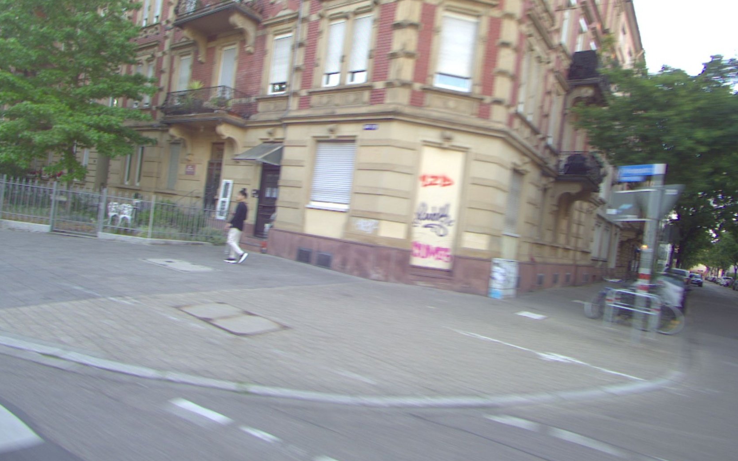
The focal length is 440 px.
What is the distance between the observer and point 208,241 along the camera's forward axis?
1421 cm

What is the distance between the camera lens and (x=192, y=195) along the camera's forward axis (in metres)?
17.0

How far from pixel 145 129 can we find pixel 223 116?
6693 millimetres

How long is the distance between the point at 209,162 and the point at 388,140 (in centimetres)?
845

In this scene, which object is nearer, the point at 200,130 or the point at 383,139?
the point at 383,139

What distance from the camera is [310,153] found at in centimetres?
1336

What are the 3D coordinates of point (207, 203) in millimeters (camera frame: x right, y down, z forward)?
(-6207, -1009, 16767)

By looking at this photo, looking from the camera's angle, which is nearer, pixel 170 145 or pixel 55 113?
pixel 55 113

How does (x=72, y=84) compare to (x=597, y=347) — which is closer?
(x=597, y=347)

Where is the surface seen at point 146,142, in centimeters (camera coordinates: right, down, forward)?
(-920, -350, 1807)

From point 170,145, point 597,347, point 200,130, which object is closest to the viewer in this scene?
point 597,347

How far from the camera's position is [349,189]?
12433 mm

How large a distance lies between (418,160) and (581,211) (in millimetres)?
13658

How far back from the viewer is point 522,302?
486 inches

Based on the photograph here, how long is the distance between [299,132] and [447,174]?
15.8 feet

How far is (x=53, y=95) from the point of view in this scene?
15242 mm

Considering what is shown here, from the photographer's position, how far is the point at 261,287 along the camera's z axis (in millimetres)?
8799

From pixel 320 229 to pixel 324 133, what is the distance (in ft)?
9.04

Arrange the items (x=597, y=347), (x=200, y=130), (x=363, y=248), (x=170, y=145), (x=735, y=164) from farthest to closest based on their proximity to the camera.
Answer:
(x=735, y=164)
(x=170, y=145)
(x=200, y=130)
(x=363, y=248)
(x=597, y=347)

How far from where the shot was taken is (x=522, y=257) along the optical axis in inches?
578

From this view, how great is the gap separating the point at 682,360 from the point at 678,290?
882 centimetres

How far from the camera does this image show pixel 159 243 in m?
12.7

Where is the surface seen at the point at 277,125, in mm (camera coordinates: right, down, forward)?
(-2951, -3296, 14228)
